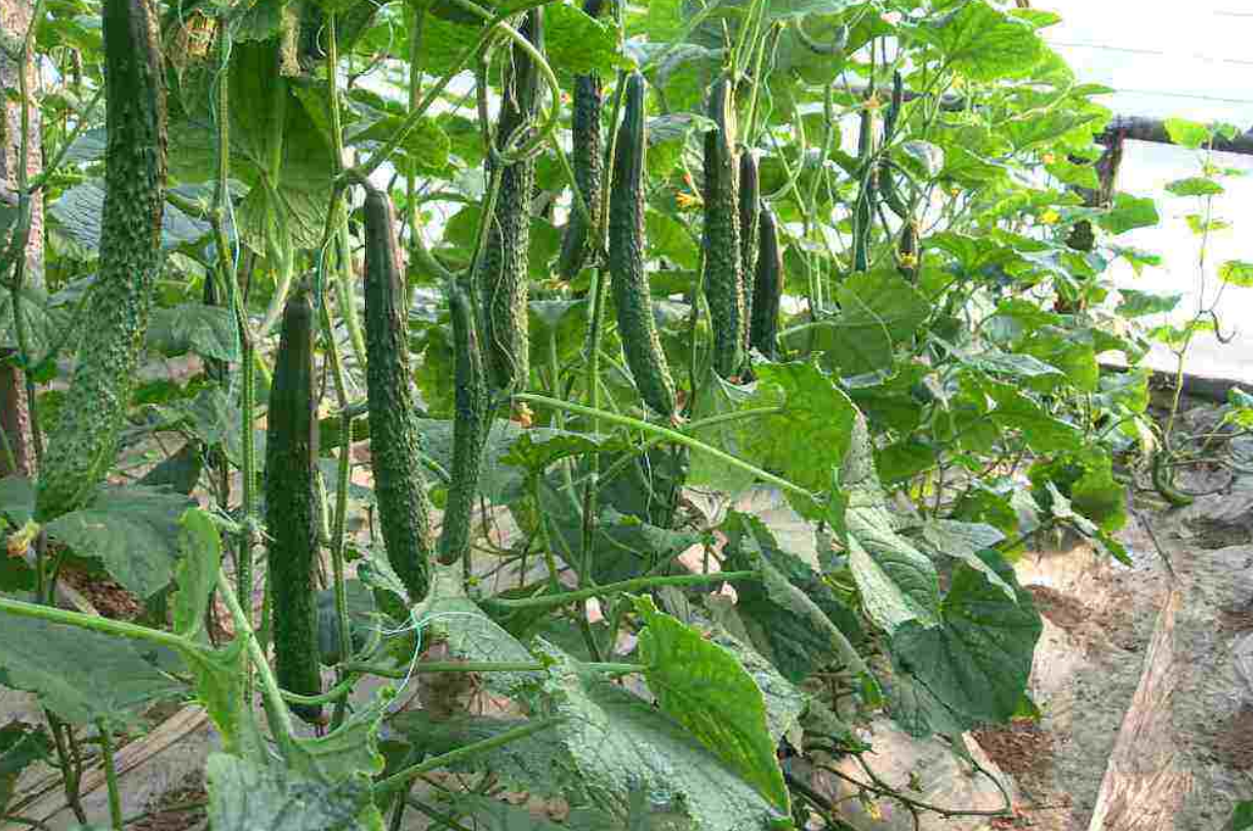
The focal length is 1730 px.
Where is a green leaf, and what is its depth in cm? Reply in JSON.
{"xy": [884, 547], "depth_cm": 136.3}
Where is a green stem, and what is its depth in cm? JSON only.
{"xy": [667, 435], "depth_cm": 120.1}
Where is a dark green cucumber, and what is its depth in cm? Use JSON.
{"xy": [292, 505], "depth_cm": 106.8}
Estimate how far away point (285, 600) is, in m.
1.08
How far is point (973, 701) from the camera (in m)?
1.54
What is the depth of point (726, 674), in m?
1.07
